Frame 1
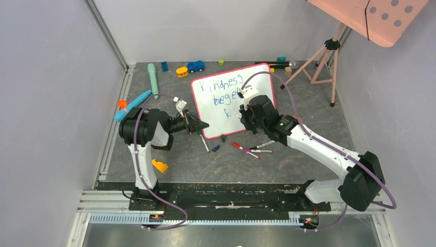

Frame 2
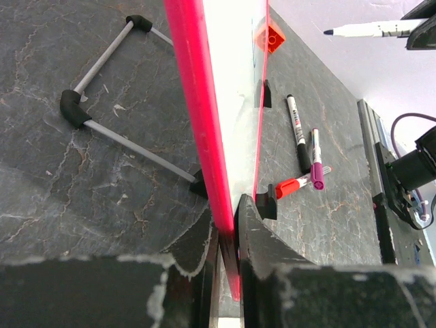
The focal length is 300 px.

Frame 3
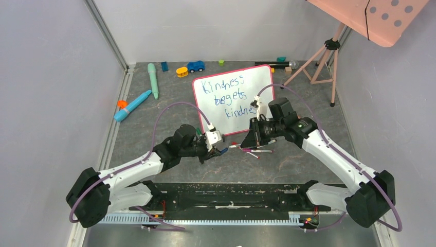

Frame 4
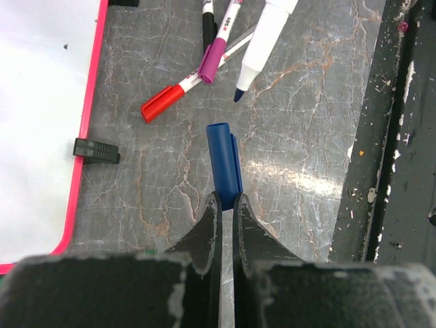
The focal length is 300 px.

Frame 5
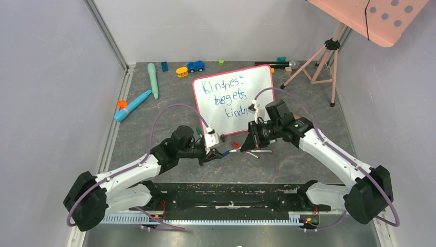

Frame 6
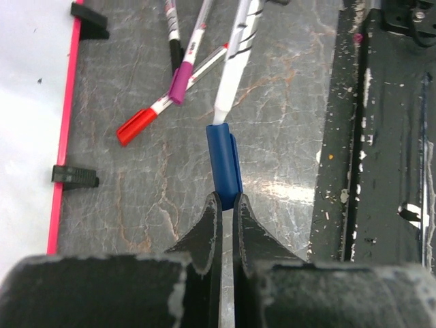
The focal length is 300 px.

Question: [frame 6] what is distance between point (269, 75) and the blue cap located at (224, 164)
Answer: They're about 182 millimetres apart.

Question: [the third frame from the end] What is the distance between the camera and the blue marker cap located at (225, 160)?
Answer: Roughly 139 millimetres from the viewpoint.

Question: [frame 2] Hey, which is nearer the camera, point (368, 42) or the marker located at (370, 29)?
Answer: The marker located at (370, 29) is closest.

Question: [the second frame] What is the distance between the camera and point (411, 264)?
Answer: Its depth is about 401 millimetres.

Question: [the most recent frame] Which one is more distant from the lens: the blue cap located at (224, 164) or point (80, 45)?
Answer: That's point (80, 45).

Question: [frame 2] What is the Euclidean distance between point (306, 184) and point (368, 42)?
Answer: Around 539 millimetres.

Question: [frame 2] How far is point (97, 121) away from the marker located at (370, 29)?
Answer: Around 195 millimetres, point to point.

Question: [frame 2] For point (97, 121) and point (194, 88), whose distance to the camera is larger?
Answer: My answer is point (97, 121).

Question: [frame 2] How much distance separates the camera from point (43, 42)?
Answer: Roughly 208 millimetres from the viewpoint.

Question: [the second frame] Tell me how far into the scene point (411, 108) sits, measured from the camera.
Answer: It's roughly 758 millimetres from the lens.

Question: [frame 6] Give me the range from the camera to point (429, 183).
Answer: That's 260 millimetres.

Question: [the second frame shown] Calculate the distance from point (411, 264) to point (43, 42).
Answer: 494 millimetres

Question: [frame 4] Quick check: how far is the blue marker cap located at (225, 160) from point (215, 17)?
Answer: Around 194 millimetres, point to point.

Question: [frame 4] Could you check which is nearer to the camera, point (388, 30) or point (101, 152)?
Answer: Point (101, 152) is in front.

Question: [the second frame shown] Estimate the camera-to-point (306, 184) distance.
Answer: Approximately 333 millimetres.

